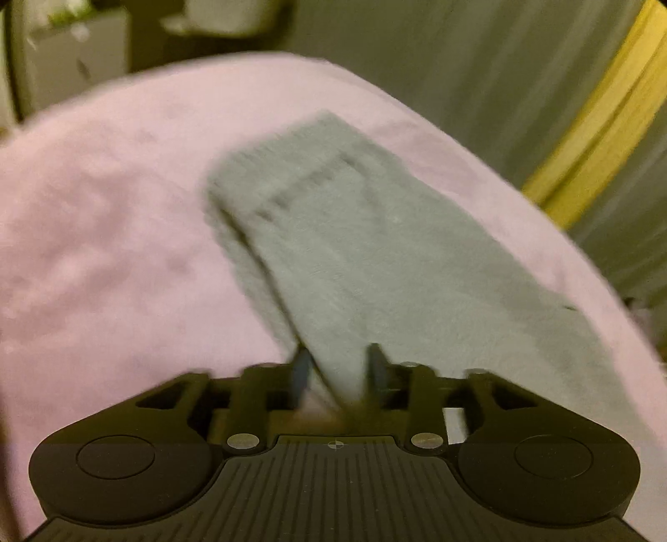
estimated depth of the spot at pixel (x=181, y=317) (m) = 0.166
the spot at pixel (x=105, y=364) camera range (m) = 0.136
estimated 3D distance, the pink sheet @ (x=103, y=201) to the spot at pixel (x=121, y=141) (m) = 0.087
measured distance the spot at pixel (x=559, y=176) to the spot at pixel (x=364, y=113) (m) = 0.938
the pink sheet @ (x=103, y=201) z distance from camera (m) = 0.192
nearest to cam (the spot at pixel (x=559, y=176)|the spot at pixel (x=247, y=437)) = spot at pixel (x=247, y=437)
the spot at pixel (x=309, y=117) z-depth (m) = 0.334
